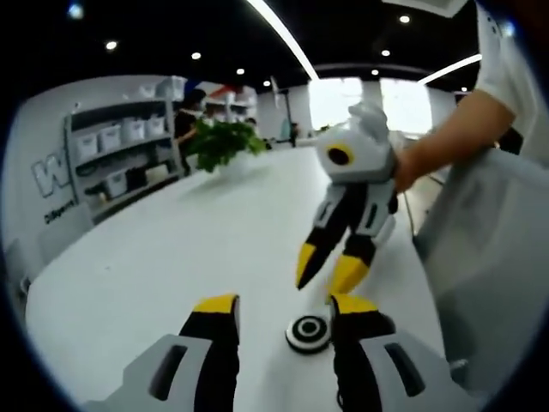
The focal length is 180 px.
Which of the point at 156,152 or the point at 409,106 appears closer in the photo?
the point at 156,152

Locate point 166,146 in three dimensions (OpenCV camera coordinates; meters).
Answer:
(-1.789, -1.019, 2.342)

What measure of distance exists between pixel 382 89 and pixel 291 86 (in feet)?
8.448

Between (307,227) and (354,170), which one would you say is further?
(307,227)

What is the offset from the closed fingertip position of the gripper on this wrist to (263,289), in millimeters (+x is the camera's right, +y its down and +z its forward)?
(-25, 40, 100)

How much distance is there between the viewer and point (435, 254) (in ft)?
0.635

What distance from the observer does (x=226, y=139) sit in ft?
2.231

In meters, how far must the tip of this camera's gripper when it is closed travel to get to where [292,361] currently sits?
0.078

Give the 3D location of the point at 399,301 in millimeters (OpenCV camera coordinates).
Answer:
(135, 103, 157)

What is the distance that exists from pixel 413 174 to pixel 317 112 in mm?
5047

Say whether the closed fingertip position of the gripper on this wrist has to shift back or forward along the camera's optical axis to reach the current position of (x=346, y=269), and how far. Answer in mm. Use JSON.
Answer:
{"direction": "forward", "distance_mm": 29}

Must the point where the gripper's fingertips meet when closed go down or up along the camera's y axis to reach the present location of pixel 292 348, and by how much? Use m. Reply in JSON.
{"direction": "down", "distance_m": 0.071}

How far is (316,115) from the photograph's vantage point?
445.6 centimetres

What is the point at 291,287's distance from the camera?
0.212 m

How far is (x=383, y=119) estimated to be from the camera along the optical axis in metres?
0.140

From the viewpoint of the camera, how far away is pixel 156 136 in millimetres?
1713

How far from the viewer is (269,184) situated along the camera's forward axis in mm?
645

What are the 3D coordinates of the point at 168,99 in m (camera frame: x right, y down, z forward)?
(-1.461, -1.449, 1.724)

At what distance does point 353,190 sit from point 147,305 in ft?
1.045

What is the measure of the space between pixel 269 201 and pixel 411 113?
5.321 metres

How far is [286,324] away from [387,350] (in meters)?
0.137

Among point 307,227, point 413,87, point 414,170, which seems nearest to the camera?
point 414,170

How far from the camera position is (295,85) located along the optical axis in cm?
429.7

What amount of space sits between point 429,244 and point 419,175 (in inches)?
4.25

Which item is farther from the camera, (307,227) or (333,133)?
(307,227)

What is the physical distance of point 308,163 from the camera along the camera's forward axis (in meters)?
0.941

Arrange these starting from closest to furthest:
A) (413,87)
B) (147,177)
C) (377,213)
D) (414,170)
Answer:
(377,213) → (414,170) → (147,177) → (413,87)
